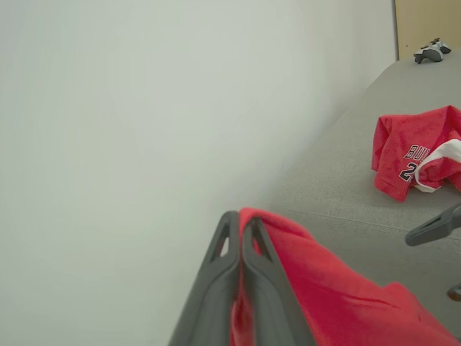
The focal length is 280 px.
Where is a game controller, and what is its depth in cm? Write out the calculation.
Position in the image: (434, 52)
Edge pixels: (417, 63), (445, 45)
Size in pixels = sqrt((445 - 417)^2 + (63 - 45)^2) = 33 px
Actual size: about 13.8 cm
Distance = focal length * actual size / size in pixels = 280 * 13.8 / 33 = 117.1 cm
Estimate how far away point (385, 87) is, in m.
1.10
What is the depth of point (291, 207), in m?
0.69
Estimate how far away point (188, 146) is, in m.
0.82
